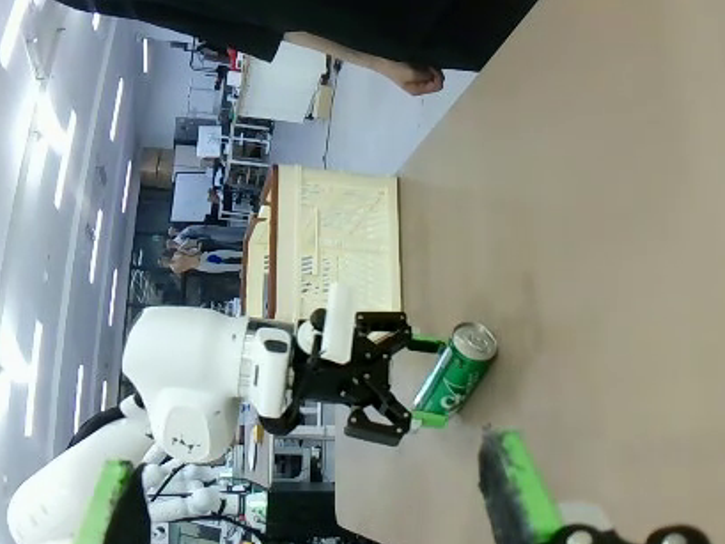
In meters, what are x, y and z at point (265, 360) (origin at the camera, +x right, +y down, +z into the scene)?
(-0.092, 0.084, 0.599)

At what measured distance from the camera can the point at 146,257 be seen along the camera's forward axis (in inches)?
201.85

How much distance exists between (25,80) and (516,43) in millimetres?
4160

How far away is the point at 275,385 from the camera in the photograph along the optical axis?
23.62 inches

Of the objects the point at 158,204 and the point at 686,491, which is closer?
the point at 686,491

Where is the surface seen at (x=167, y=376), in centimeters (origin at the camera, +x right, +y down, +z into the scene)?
(-20.1, 10.9, 63.6)

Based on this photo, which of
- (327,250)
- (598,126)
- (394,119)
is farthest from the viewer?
(394,119)

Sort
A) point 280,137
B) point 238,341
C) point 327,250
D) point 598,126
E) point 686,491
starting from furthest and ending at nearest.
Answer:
point 280,137
point 327,250
point 238,341
point 598,126
point 686,491

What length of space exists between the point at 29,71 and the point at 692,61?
4.465 metres

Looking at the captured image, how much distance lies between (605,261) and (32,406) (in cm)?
477.1

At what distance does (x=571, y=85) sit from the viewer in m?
0.576

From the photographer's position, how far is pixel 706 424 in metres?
0.385

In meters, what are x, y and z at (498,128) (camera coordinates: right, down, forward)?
(0.159, -0.165, 0.717)

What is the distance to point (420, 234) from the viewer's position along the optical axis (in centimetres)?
93.0

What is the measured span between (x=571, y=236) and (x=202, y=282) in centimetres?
491.1

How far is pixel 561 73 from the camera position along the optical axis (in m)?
0.593

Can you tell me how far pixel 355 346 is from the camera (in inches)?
25.83

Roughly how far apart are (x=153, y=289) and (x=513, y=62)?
190.68 inches

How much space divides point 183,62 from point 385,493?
16.357 feet

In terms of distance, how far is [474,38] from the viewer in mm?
842

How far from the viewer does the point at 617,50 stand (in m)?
0.507

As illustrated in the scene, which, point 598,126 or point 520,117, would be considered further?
point 520,117

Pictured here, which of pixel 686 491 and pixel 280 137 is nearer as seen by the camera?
pixel 686 491
